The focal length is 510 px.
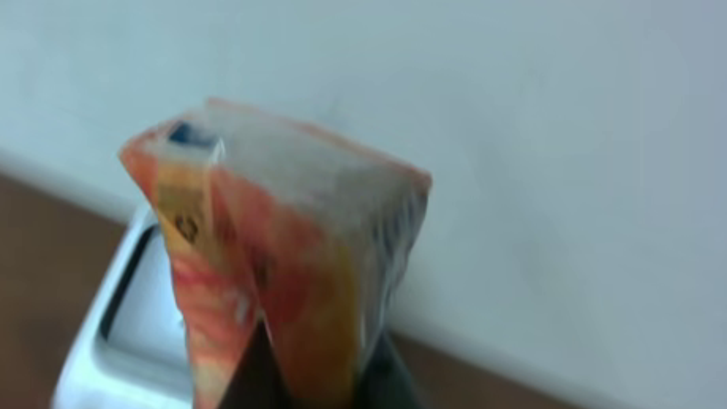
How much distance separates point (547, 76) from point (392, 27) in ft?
0.249

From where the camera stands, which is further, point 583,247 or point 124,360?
point 583,247

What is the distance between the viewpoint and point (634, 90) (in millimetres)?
246

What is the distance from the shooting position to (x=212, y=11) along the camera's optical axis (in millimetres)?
247

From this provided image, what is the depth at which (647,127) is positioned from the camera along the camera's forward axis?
0.259 meters

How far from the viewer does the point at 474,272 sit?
1.155ft

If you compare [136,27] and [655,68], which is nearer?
[655,68]

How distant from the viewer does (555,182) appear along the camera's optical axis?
0.292 metres

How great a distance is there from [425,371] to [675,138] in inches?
8.90

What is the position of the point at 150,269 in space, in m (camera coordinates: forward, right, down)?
(0.266, -0.114, 0.035)

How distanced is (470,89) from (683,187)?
123 mm

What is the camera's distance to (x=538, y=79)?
0.249 meters

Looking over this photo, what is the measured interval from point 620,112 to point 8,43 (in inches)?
13.40

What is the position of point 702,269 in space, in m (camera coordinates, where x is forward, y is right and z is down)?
(0.321, 0.194, 0.037)

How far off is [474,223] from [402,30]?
0.434 feet

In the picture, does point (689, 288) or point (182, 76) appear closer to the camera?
point (182, 76)

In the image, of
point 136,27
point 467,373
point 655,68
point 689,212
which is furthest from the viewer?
point 467,373

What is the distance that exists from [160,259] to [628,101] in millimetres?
246

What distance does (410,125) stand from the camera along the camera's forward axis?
279 millimetres

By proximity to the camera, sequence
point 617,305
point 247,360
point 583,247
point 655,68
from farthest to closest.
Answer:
point 617,305 > point 583,247 > point 655,68 > point 247,360

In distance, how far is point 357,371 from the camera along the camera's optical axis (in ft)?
0.249

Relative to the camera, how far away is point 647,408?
1.403 feet

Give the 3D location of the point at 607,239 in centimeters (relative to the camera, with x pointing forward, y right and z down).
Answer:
(31.5, 13.9, 1.9)
